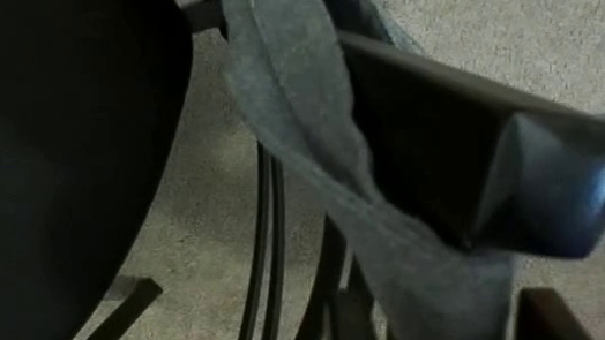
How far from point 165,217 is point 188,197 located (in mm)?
40

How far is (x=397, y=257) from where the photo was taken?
171 millimetres

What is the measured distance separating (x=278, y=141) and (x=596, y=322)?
96.9 centimetres

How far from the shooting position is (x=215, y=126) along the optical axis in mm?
1041

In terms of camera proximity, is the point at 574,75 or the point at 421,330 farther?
the point at 574,75

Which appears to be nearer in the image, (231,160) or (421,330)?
(421,330)

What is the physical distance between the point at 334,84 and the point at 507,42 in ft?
2.74

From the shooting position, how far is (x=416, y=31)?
3.339 feet

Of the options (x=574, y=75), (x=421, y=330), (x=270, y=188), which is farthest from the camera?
(x=574, y=75)

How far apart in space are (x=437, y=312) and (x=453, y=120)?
0.04 meters

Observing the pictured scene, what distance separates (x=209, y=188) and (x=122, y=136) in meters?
0.46

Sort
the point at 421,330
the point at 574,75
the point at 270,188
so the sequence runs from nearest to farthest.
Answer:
the point at 421,330
the point at 270,188
the point at 574,75

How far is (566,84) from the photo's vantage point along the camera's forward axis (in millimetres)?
1031

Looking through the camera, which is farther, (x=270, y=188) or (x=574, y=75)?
(x=574, y=75)

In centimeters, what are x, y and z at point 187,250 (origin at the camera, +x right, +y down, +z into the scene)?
(-14.7, 10.4, 107.4)

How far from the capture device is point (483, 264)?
0.521 feet

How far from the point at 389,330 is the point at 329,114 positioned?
0.07 meters

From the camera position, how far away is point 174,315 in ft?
3.59

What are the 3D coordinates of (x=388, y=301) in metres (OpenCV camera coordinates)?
(0.018, 0.028, 0.176)

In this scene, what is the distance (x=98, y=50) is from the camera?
582 millimetres

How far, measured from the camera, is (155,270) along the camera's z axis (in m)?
1.08

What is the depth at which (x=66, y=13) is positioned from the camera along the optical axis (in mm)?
573

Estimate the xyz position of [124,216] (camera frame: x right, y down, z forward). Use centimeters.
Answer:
(-13.0, 3.4, 61.5)
